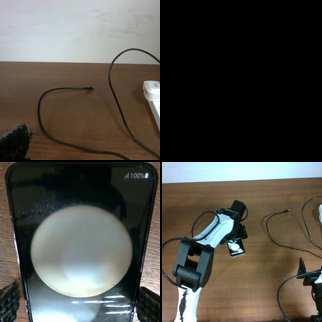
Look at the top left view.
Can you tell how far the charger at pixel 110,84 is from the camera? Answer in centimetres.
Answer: Approximately 46.8 cm.
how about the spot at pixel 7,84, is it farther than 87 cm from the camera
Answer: No
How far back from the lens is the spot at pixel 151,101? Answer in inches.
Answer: About 13.6 in from the camera.
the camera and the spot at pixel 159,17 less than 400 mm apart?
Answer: No
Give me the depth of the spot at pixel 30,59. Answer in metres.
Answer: The depth is 0.661 m.
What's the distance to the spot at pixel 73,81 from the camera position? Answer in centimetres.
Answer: 50.1 cm from the camera.
